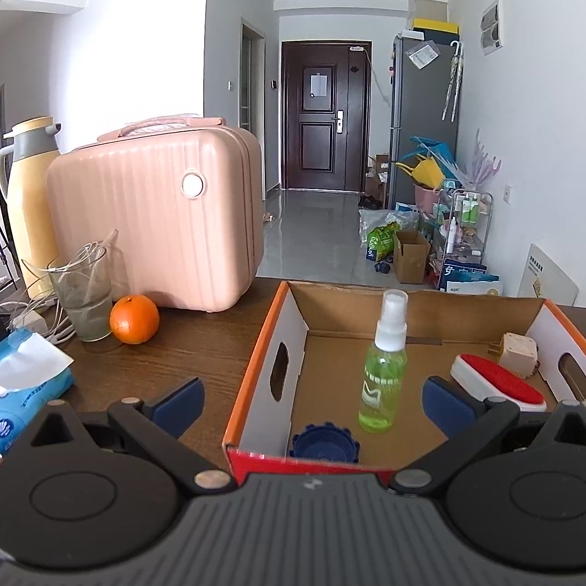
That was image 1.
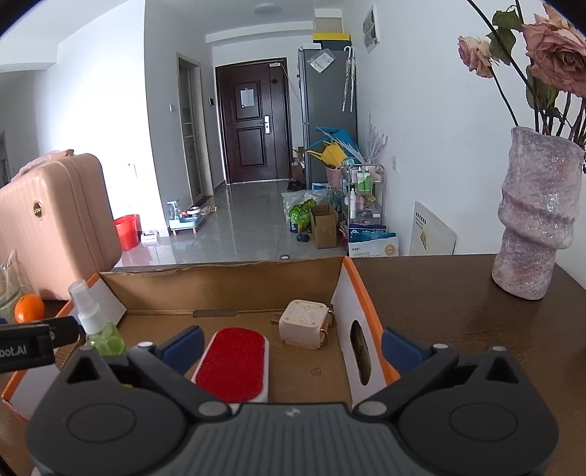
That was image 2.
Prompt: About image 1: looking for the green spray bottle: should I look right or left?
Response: right

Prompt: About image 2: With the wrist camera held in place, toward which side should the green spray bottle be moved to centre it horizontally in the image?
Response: right

